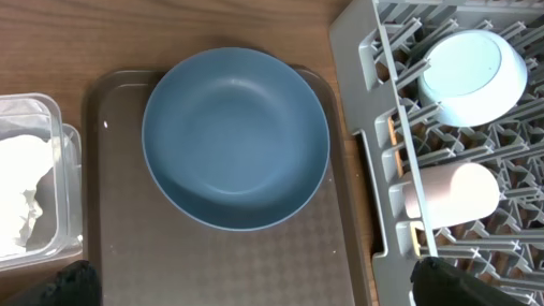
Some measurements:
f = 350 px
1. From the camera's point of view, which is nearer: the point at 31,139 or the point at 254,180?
point at 31,139
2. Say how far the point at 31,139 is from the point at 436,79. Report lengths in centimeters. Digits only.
44.6
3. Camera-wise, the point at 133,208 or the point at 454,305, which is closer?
point at 454,305
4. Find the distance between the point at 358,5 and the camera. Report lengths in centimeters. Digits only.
42.2
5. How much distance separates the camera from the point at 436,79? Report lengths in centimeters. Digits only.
42.4
